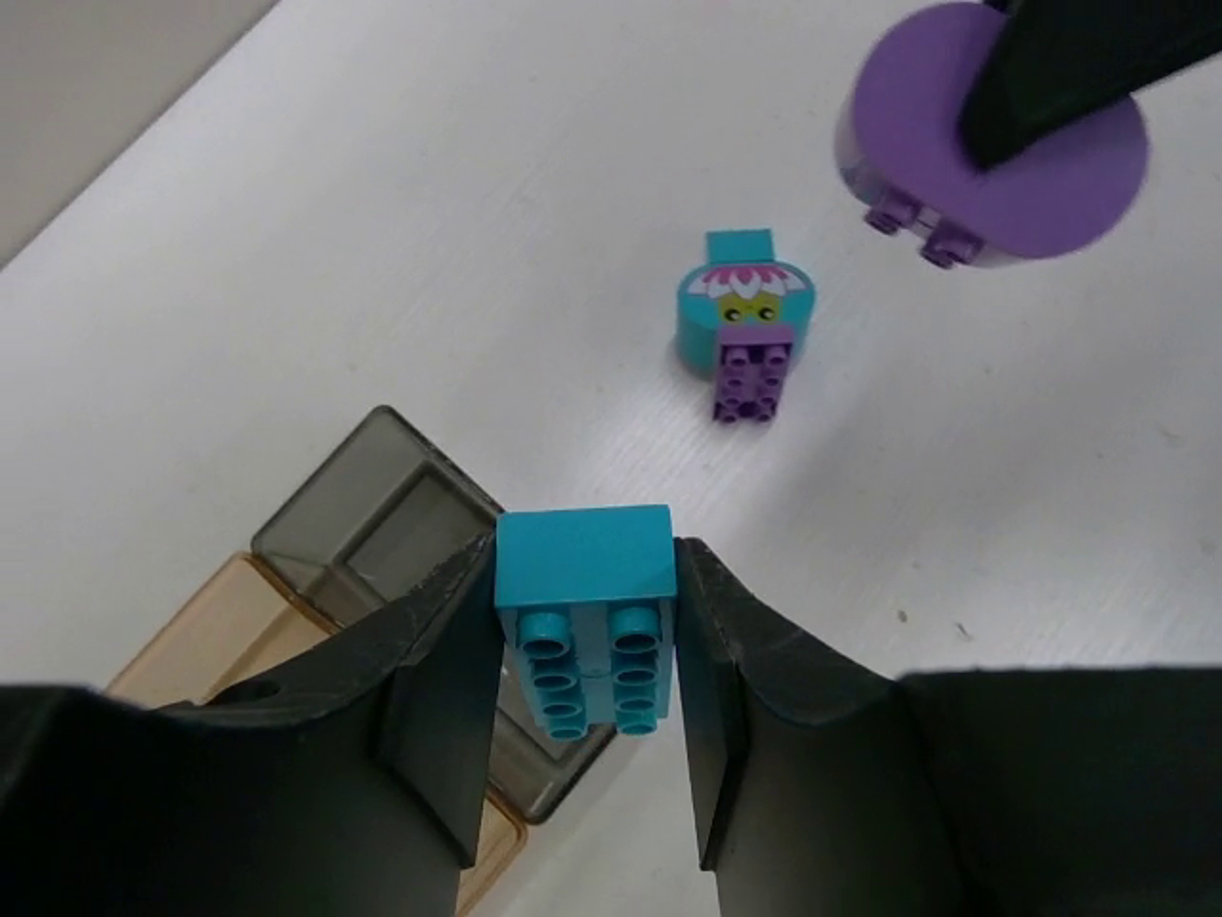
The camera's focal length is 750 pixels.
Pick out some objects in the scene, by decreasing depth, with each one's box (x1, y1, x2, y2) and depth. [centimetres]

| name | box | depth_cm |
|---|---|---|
| gray plastic tray | [252, 407, 613, 823] | 36.0 |
| toy block figure | [676, 229, 815, 424] | 33.4 |
| beige tray | [109, 554, 527, 915] | 31.9 |

